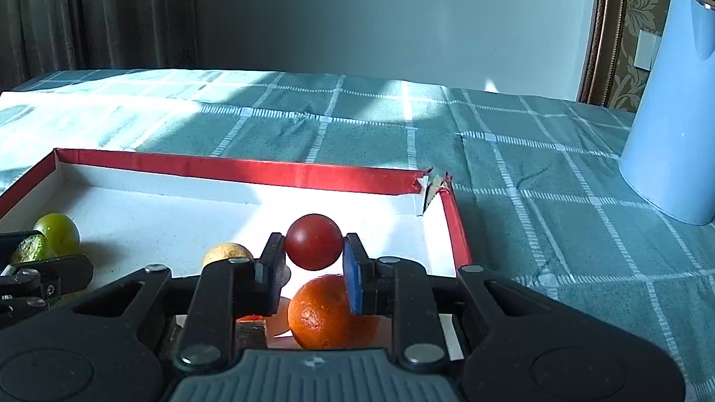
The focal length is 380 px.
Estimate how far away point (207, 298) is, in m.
0.07
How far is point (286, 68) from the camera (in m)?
1.17
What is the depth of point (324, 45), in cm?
108.7
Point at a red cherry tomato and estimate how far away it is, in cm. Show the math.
Pixel: (312, 238)
Opposite edges: (314, 214), (314, 270)
Size in pixels = 270 − 214 = 56 px
True size ≈ 2.0 cm
Depth = focal length × true size / size in pixels = 380 × 2.0 / 56 = 13.6 cm
